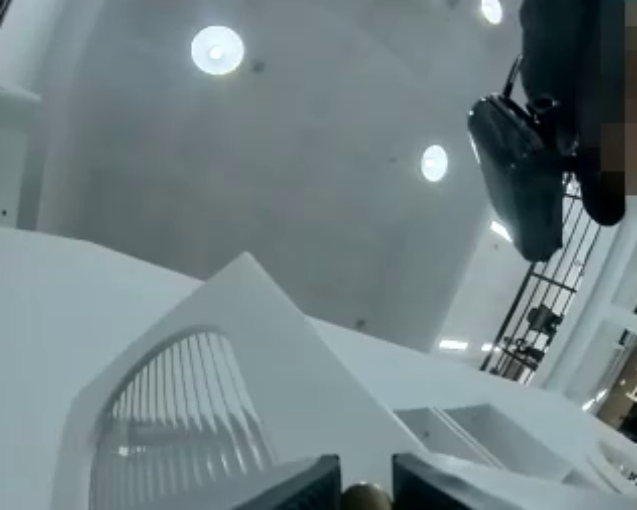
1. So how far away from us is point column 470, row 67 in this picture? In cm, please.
around 445 cm
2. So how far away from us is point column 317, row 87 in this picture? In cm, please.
around 397 cm
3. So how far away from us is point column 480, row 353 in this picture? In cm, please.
around 606 cm
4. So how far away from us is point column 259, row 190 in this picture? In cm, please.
around 428 cm
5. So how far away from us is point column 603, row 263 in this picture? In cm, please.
around 306 cm
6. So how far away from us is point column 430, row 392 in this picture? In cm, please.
around 126 cm
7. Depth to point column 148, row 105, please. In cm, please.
around 337 cm
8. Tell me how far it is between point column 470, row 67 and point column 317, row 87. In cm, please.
around 270 cm
